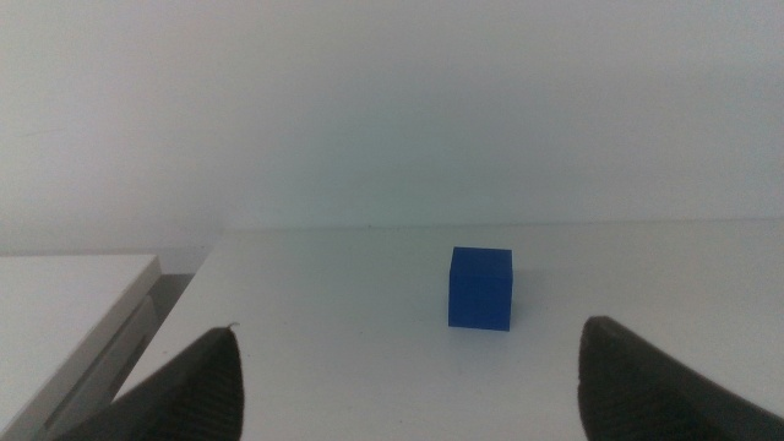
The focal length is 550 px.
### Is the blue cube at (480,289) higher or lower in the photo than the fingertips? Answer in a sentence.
In the photo, the blue cube at (480,289) appears higher than the fingertips.

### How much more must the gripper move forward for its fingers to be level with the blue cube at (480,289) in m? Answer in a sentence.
Moving straight along its axis, the tool tip reaches the level of the blue cube at (480,289) after 0.295 m.

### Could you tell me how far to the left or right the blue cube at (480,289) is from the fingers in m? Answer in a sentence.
The left-right offset of the blue cube at (480,289) with respect to the end effector is 0.068 m right.

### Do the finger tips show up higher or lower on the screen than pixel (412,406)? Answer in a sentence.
The finger tips are higher in the image.

